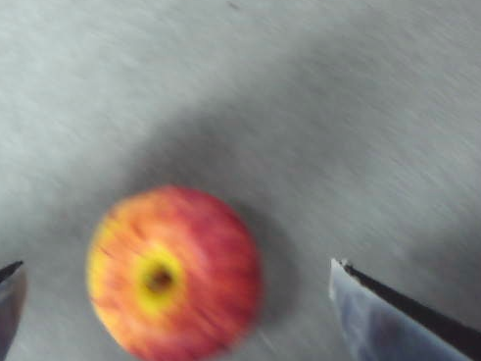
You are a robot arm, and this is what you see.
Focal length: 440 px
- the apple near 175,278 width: 7 cm
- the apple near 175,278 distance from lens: 17 cm
